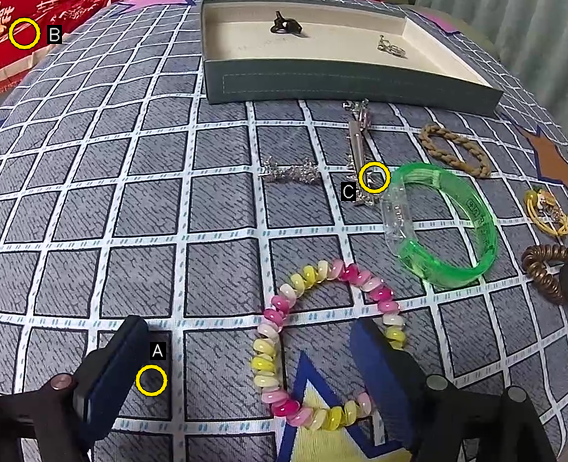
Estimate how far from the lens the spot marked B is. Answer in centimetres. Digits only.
64.3
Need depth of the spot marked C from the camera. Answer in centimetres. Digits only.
17.8
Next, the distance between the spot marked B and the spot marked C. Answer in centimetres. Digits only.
132.4
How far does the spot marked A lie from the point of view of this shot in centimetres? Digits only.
10.2
